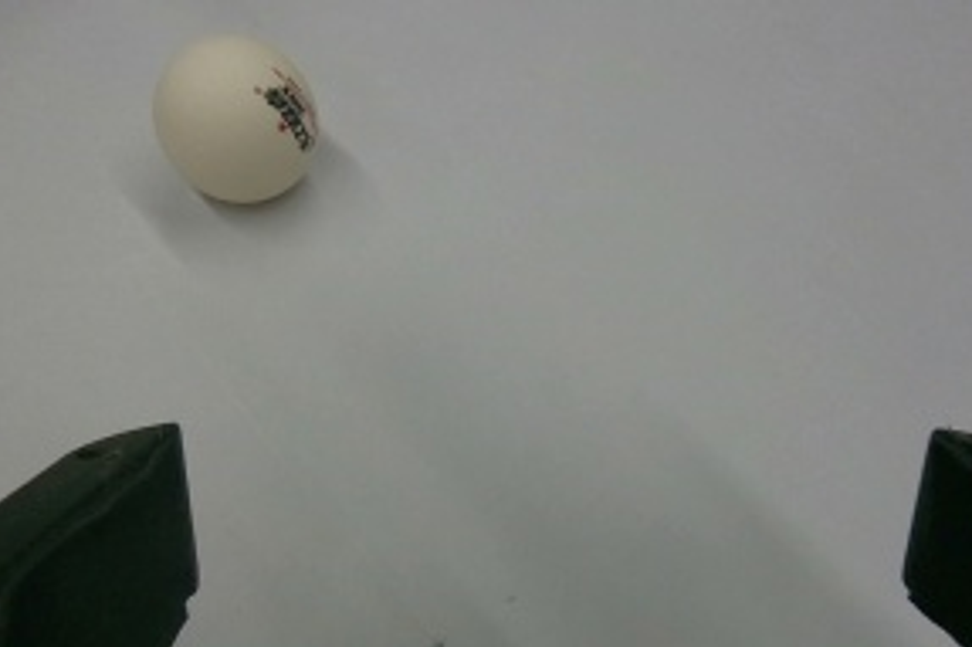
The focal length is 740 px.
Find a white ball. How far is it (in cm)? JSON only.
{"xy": [235, 113], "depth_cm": 16.9}
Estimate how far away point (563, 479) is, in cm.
16.8
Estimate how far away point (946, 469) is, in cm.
8.2
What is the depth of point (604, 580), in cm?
15.7
